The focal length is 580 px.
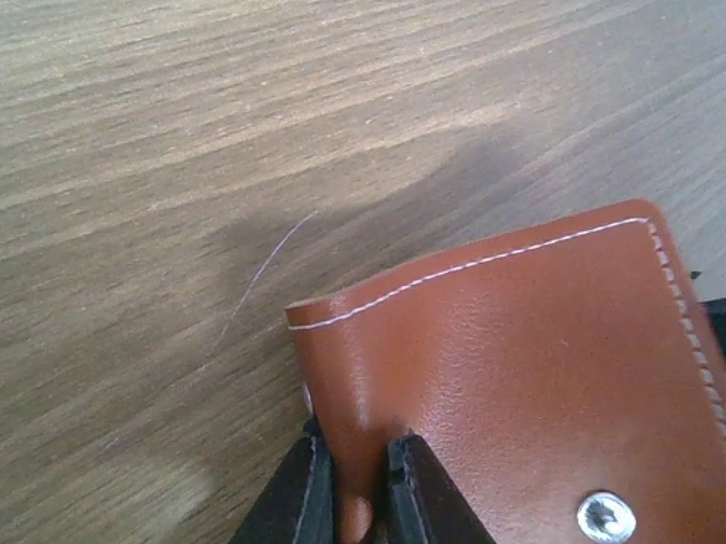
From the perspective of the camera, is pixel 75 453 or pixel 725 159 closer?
pixel 75 453

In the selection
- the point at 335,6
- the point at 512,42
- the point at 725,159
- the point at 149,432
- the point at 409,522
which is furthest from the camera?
the point at 725,159

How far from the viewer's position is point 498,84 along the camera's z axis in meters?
0.131

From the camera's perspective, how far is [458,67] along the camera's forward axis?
126 millimetres

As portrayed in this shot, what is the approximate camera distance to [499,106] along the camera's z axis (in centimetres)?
13.0

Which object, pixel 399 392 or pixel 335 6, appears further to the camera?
pixel 335 6

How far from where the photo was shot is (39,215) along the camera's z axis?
0.274ft

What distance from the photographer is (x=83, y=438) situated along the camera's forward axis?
0.274 feet

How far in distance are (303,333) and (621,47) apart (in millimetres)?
126

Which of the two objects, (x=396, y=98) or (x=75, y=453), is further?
(x=396, y=98)

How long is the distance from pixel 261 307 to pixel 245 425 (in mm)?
20

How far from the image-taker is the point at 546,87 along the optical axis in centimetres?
13.9

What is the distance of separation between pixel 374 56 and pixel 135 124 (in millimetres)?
49

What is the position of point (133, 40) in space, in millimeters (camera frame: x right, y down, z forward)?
(-37, -37, 92)

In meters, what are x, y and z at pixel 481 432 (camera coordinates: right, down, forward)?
(0.019, 0.026, 0.093)

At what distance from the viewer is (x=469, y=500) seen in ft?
0.307

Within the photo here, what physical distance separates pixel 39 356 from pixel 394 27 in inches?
3.52

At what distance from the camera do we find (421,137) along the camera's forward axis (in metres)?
0.119

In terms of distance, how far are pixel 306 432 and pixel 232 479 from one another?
0.014m

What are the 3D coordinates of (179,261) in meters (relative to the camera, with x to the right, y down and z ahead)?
(-0.030, -0.002, 0.093)

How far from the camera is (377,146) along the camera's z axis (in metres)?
0.113

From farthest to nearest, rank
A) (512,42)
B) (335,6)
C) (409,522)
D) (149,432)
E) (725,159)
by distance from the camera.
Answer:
(725,159)
(512,42)
(335,6)
(149,432)
(409,522)

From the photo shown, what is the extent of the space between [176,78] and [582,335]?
80mm
